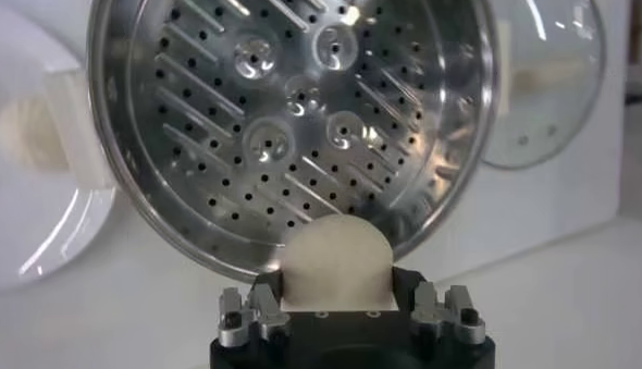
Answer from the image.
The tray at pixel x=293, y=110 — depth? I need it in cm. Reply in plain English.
The depth of the tray at pixel x=293, y=110 is 32.5 centimetres.
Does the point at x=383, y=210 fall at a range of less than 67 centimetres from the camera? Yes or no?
yes
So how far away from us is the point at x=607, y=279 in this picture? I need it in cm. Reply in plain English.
The point at x=607, y=279 lies at roughly 51.7 centimetres from the camera.
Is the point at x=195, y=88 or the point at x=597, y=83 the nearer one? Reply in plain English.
For the point at x=195, y=88 versus the point at x=597, y=83, closer to the camera is the point at x=195, y=88.
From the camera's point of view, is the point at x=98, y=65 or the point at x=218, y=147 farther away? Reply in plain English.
From the camera's viewpoint, the farther of the point at x=218, y=147 and the point at x=98, y=65 is the point at x=218, y=147.
